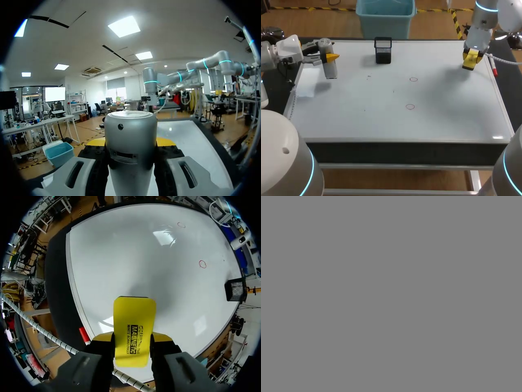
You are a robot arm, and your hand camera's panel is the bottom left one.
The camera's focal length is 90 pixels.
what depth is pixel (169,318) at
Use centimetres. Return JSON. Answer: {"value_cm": 17.4}
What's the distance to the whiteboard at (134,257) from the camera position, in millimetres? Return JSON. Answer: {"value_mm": 177}
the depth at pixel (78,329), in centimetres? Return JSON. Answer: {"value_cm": 17.2}
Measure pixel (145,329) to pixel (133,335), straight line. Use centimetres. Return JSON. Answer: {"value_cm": 1.5}
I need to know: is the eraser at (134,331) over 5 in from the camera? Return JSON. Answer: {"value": false}
